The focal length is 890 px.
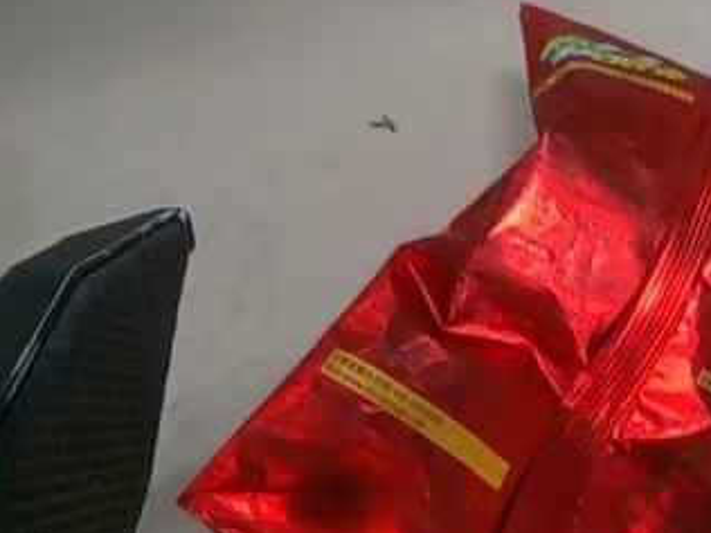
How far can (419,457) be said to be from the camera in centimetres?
18.7

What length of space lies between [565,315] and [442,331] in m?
0.028

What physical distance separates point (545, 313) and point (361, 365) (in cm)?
4.3

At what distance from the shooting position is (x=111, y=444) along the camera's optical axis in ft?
0.263

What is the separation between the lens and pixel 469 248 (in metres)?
0.205

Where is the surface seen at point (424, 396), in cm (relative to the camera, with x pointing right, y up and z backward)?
(1.5, -2.7, -19.3)

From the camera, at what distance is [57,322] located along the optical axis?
0.236 ft

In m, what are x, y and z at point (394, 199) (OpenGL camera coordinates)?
(0.011, 0.020, -0.256)

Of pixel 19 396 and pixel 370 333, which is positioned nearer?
pixel 19 396

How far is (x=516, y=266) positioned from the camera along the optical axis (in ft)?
0.663

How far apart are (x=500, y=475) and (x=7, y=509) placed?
139 millimetres

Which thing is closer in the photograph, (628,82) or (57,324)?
(57,324)

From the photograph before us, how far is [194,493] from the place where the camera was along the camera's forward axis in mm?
181

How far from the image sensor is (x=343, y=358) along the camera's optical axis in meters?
0.194

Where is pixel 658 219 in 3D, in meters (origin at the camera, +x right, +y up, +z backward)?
(0.072, 0.011, -0.208)

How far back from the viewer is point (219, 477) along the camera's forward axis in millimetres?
182

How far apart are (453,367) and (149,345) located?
115 millimetres

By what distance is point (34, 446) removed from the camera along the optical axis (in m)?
0.067

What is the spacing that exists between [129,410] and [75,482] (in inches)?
0.48

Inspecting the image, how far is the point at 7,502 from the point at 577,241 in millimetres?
161

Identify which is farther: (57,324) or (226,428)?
(226,428)
